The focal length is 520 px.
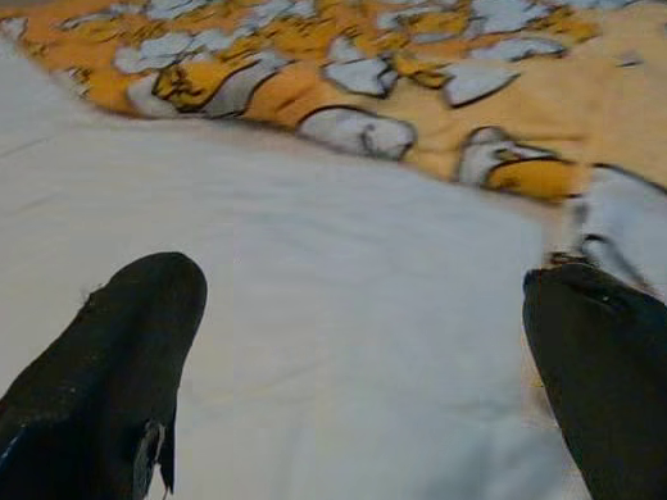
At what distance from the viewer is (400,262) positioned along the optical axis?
0.427 metres

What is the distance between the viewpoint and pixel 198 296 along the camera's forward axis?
0.329 feet

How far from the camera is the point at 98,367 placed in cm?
6.3

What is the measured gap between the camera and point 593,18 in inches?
32.04

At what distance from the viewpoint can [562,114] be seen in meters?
0.491

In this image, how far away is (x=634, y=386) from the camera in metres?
0.071

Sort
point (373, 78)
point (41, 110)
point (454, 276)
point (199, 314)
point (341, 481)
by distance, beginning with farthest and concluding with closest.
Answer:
point (41, 110)
point (373, 78)
point (454, 276)
point (341, 481)
point (199, 314)

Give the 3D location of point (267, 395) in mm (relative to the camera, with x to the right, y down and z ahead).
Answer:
(-43, 95, 340)

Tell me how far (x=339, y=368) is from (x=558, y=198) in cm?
25.1

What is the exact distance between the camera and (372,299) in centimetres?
39.9

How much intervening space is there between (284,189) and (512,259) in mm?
222

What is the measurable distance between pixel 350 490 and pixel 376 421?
0.147 ft

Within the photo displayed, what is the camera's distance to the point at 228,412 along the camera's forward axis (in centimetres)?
33.1

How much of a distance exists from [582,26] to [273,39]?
0.473m

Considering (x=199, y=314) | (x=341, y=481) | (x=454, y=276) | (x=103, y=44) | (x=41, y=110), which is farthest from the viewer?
(x=103, y=44)

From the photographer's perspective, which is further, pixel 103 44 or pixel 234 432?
pixel 103 44

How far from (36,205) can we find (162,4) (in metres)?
0.690

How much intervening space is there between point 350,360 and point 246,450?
0.090 meters

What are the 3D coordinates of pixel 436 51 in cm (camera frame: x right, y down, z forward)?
(14.6, -27.9, 73.6)

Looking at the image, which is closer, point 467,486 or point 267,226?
point 467,486

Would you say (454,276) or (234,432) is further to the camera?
(454,276)

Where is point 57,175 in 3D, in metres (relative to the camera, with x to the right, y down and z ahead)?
(-0.300, -0.081, 0.558)

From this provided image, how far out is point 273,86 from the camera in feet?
1.884
